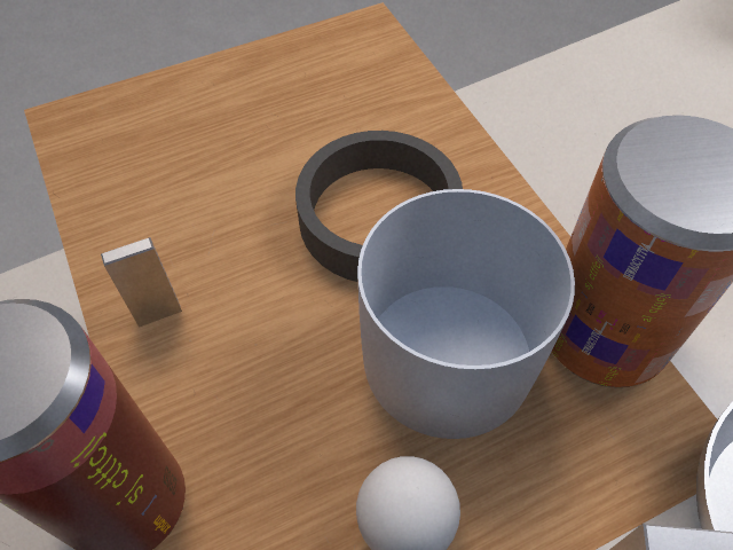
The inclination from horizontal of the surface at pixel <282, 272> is 0°.
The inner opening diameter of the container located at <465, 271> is 85 mm.
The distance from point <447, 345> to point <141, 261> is 153 mm.
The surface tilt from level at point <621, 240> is 90°.
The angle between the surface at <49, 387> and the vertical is 90°.
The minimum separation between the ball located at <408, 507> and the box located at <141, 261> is 135 mm.
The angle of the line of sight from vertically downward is 34°.
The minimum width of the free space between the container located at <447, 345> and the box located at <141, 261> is 96 mm.
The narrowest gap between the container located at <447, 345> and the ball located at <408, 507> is 19 mm.
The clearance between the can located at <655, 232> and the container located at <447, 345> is 6 mm.
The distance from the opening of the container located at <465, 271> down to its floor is 75 mm.
